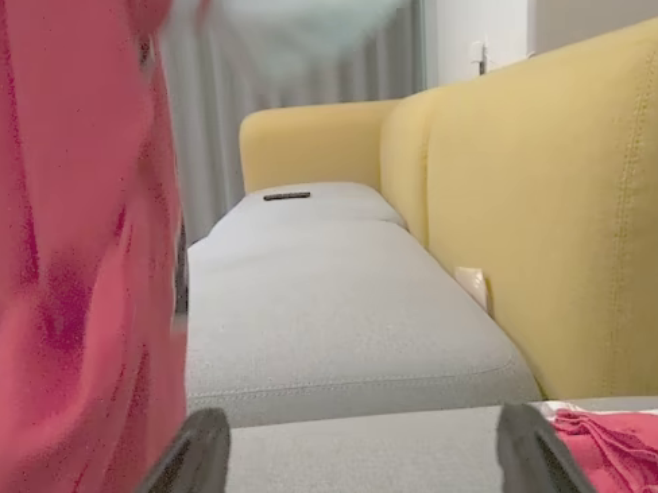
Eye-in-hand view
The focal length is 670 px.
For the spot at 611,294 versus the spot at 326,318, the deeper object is the spot at 326,318.
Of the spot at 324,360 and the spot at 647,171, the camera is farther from the spot at 324,360.
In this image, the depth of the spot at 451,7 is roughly two thousand nine hundred sixty-five millimetres.
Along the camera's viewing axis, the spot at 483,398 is six hundred eighty-eight millimetres out.
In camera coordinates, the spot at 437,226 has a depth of one thousand five hundred seventy millimetres.
